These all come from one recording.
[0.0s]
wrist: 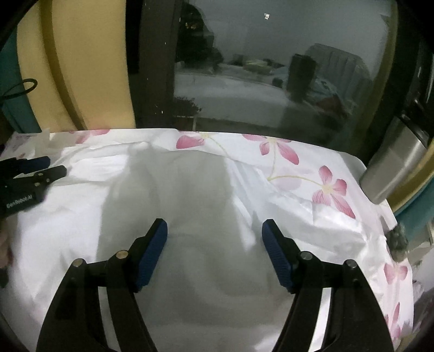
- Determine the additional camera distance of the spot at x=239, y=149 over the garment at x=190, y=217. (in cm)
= 8.1
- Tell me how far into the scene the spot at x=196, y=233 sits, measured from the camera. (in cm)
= 14.0
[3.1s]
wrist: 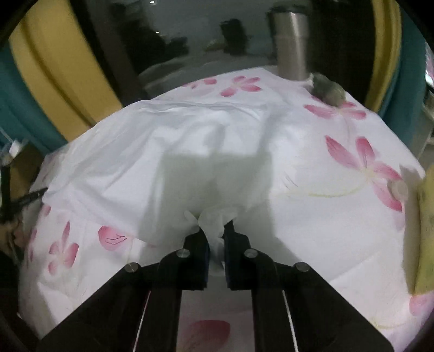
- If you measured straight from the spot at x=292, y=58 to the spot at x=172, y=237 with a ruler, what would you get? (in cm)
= 33.8
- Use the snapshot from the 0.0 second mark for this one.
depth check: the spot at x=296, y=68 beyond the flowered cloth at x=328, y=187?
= yep
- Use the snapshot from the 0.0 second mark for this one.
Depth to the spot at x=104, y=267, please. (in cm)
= 6.6
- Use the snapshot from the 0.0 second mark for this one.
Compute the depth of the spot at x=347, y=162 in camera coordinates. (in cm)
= 25.6
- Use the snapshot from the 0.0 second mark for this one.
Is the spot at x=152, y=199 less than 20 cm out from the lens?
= yep
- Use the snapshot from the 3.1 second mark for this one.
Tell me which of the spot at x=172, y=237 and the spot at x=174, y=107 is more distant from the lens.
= spot at x=174, y=107
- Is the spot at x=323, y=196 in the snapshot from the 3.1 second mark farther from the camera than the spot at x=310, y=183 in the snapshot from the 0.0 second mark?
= nope
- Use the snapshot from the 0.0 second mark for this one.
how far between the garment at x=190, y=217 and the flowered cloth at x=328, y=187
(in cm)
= 19.6
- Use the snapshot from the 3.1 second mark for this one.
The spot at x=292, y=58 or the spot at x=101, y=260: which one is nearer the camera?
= spot at x=101, y=260
